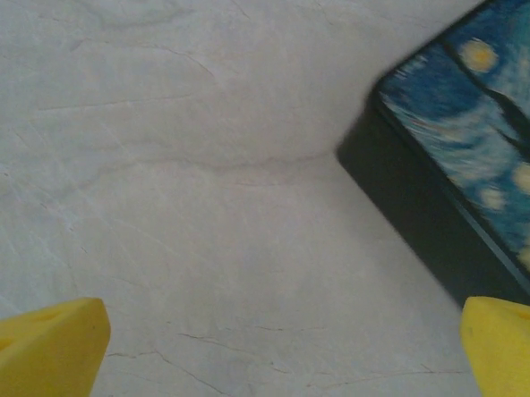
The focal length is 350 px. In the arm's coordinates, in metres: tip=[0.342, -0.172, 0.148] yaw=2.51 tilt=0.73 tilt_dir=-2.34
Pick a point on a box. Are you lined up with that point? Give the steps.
Box: pixel (501, 139)
Spot straight below the gripper: (258, 294)
Error right in the picture: about 0.105 m
Error up in the picture: about 0.070 m
Picture right, in the arm's axes = (cos(yaw), sin(yaw)) = (cos(2.51), sin(2.51)) = (-0.807, 0.590)
Picture up, in the arm's axes = (-sin(yaw), cos(yaw)) = (-0.590, -0.807)
Move = error right * picture right + error up * picture up = 0.105 * (-0.807, 0.590) + 0.070 * (-0.590, -0.807) = (-0.126, 0.005) m
Goal = tip + move = (0.342, -0.172) + (-0.126, 0.005) = (0.216, -0.167) m
Length of the move = sqrt((-0.126)^2 + 0.005^2) = 0.126 m
Lined up (within 0.02 m)? 0.126 >= 0.02, so no
